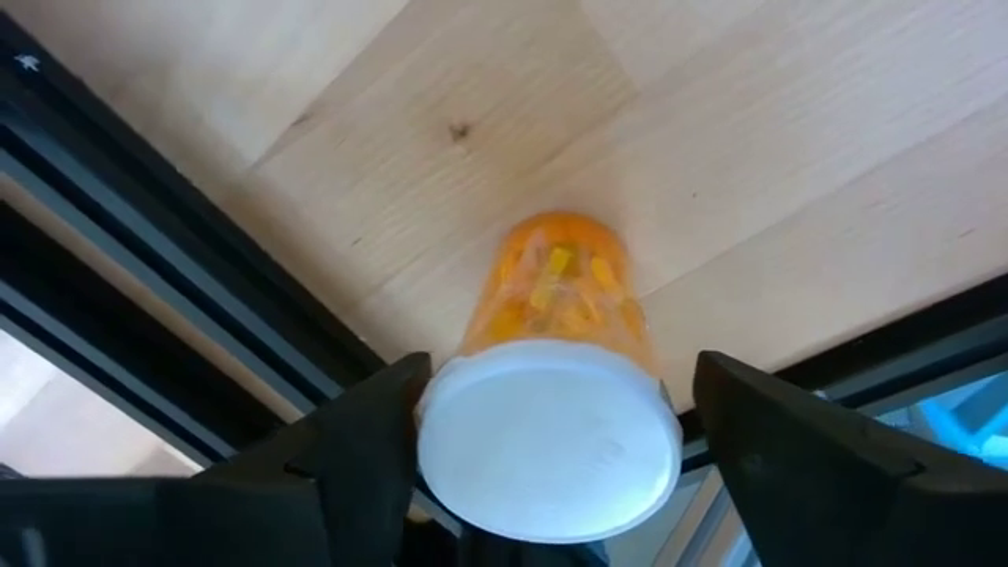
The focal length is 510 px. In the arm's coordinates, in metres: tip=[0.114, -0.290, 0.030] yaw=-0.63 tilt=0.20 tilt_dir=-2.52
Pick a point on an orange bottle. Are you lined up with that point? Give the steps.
Orange bottle: at (552, 307)
Spot straight below the gripper: (555, 377)
Error right in the picture ≈ -0.002 m
Error up in the picture ≈ 0.023 m
Picture right, in the arm's axes = (cos(yaw), sin(yaw)) = (cos(-0.63), sin(-0.63)) = (0.808, -0.589)
Picture up, in the arm's axes = (-sin(yaw), cos(yaw)) = (0.589, 0.808)
Move = error right × picture right + error up × picture up = -0.002 × (0.808, -0.589) + 0.023 × (0.589, 0.808) = (0.012, 0.020) m
New position = tip + move = (0.114, -0.290) + (0.012, 0.020) = (0.126, -0.270) m
Distance to move = √(0.012² + 0.020²) = 0.023 m
Lined up (within 0.02 m)? 0.023 ≥ 0.02, so no
